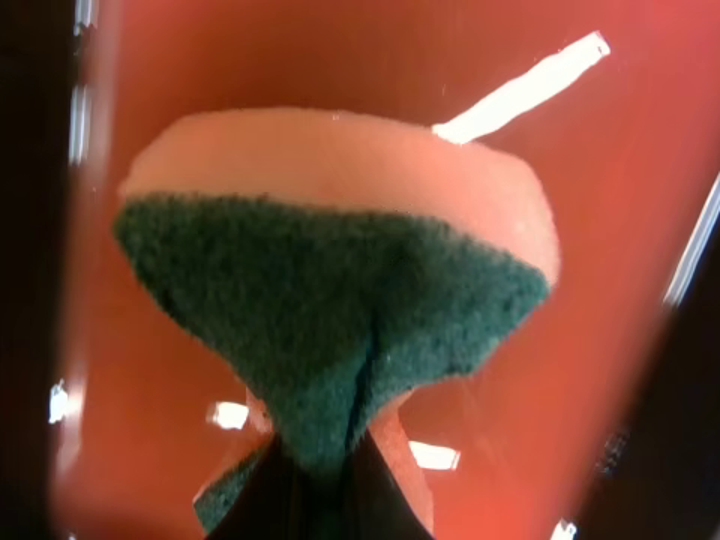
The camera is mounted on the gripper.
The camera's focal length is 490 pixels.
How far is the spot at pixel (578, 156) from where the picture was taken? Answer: 5.1 inches
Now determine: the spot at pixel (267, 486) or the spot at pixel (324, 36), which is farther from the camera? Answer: the spot at pixel (324, 36)
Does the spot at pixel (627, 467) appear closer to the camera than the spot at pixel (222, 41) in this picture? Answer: no
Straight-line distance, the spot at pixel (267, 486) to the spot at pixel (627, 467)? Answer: 5.2 inches
